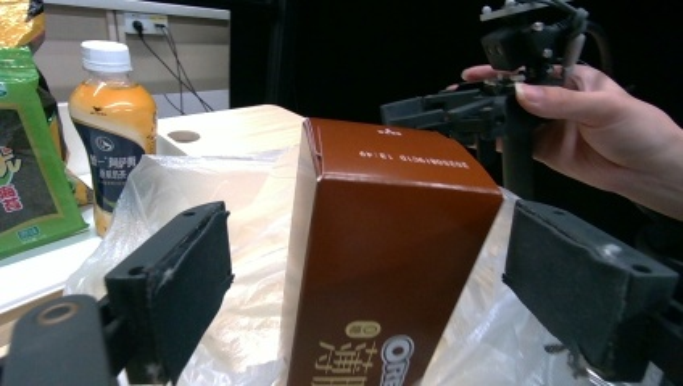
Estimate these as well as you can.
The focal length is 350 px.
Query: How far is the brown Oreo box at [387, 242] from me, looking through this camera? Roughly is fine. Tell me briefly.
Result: Somewhere near 10cm.
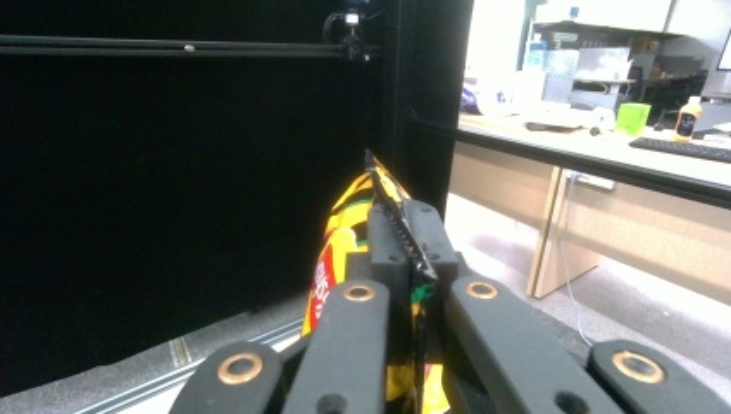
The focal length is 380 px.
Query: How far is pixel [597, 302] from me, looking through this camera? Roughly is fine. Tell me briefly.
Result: Somewhere near 172cm.
